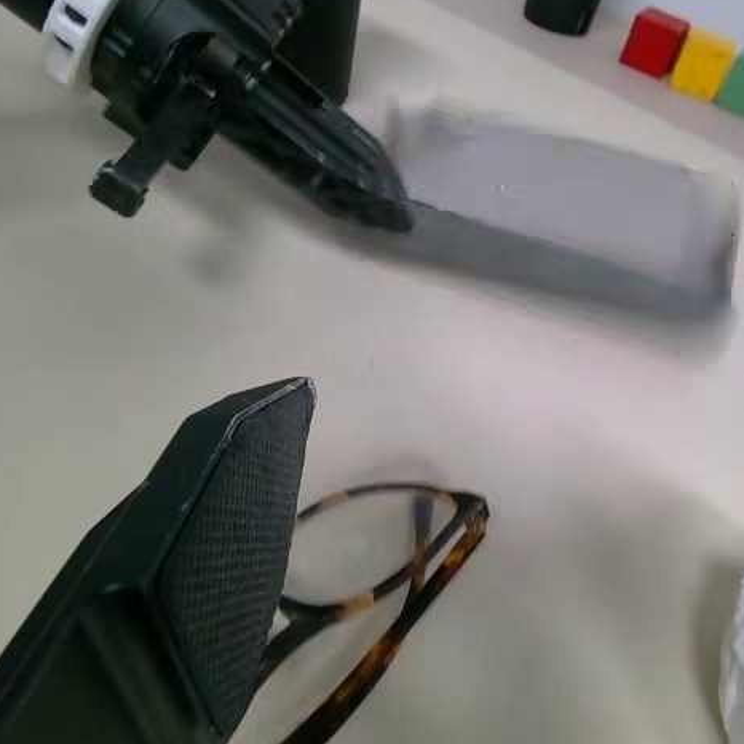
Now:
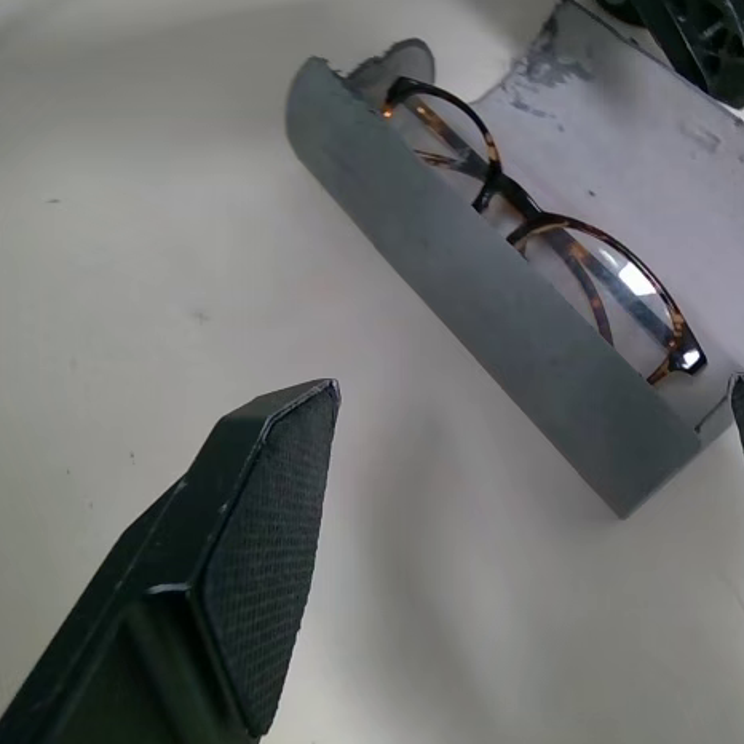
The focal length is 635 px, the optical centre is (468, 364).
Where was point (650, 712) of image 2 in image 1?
[274, 707]
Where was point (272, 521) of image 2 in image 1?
on the gripper
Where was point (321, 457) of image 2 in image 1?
on the gripper
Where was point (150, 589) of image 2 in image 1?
on the gripper
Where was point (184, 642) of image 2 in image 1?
on the gripper
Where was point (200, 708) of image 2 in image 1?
on the gripper
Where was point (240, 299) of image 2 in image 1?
out of view
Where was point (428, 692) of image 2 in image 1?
out of view
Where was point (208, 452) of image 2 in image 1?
on the gripper
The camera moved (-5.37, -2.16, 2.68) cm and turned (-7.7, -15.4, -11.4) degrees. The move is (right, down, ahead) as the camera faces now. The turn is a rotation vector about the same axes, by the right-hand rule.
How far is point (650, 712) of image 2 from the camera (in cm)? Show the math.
In image 1: (274, 707)
Lens distortion: small
Without the rotation = (274, 707) rotated by (7.7, 15.4, 11.4) degrees = (407, 566)
Disparity in x = 407 − 650 = -243 px
Pixels from centre = 407 − 468 = -61 px
Depth = (focal length × move right − pixels from centre × move ahead) ÷ disparity = (635 × (-5.37) − (-61) × 2.68) ÷ (-243) = (-3409.95 − (-163.48)) ÷ (-243) = -3246.47 ÷ (-243) = 13.4 cm
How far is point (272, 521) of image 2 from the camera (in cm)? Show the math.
In image 1: it moves with the camera, so can't triangulate
Depth by eye ≈ 7.3 cm
